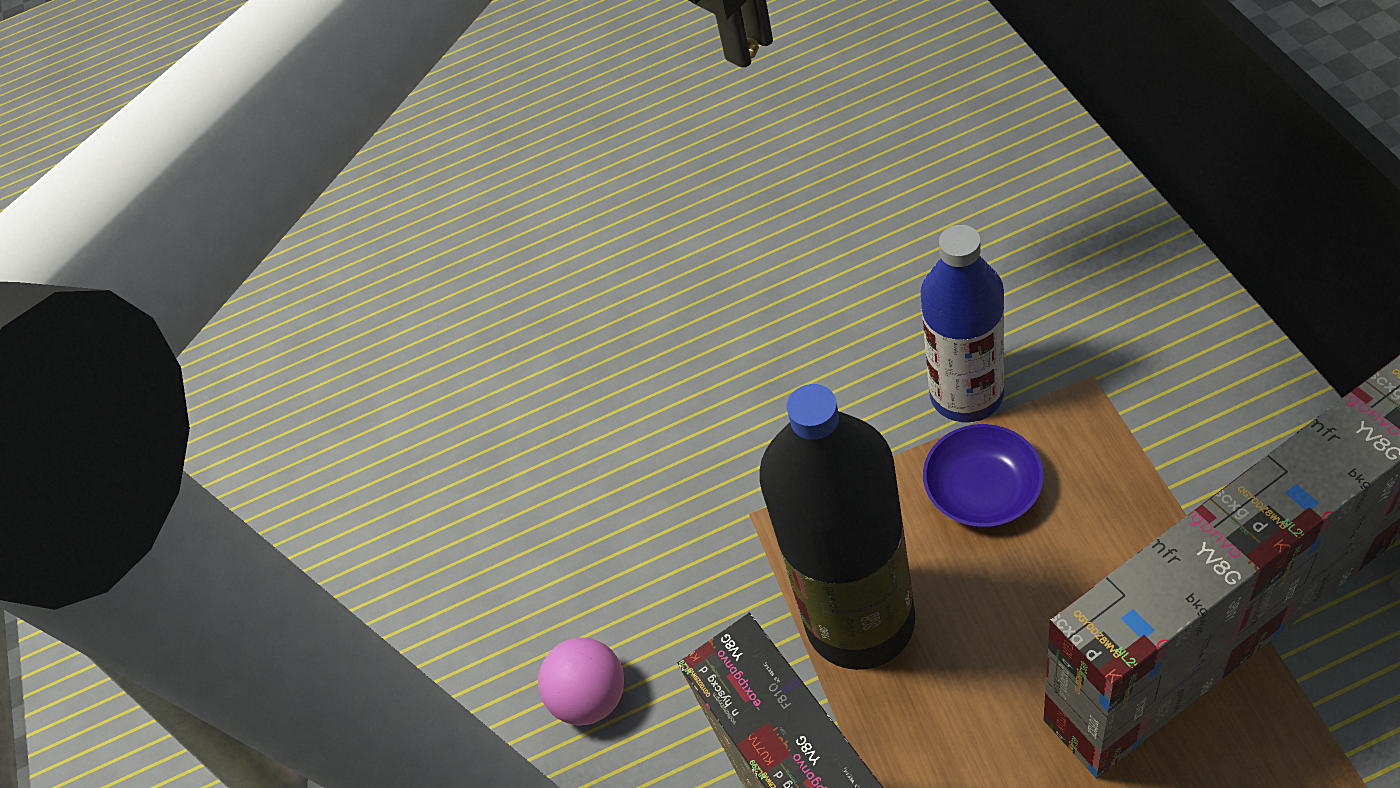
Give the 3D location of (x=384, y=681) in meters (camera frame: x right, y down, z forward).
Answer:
(-0.113, 0.103, 0.468)

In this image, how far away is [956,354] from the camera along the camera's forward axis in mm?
1038

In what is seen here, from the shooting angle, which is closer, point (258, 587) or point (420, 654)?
point (258, 587)

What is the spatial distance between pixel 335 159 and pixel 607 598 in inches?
28.70

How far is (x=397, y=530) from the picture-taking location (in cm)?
117.0

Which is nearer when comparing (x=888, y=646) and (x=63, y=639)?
(x=63, y=639)

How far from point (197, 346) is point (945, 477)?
30.39 inches

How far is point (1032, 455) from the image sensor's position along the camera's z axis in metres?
1.067

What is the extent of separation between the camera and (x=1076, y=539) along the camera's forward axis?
1.041m

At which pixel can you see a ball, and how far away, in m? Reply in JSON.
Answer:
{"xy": [581, 681], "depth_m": 0.987}

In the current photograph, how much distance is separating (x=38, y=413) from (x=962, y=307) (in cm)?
79.2

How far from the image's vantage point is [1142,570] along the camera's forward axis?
82.3 centimetres

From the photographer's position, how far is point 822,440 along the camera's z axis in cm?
79.3

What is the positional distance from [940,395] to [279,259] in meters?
0.724

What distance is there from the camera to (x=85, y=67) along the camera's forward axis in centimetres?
164.7

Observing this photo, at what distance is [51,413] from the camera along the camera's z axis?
11.41 inches

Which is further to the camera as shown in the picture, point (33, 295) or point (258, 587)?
point (258, 587)

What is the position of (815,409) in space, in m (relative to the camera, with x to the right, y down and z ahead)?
(0.069, 0.009, 0.784)
